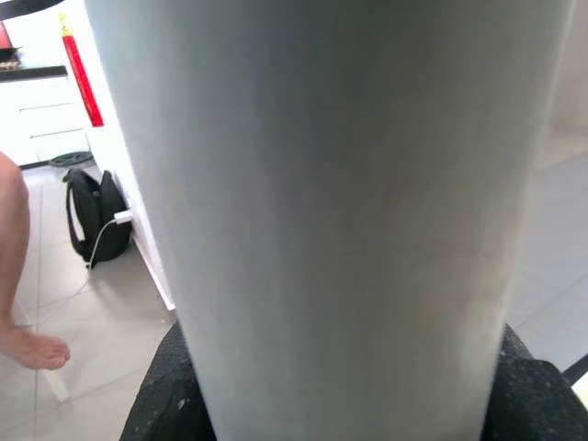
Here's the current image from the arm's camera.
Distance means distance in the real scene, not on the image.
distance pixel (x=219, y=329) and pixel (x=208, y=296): approx 0.6 cm
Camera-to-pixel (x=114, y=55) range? 5.1 cm.
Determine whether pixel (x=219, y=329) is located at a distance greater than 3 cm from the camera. Yep.
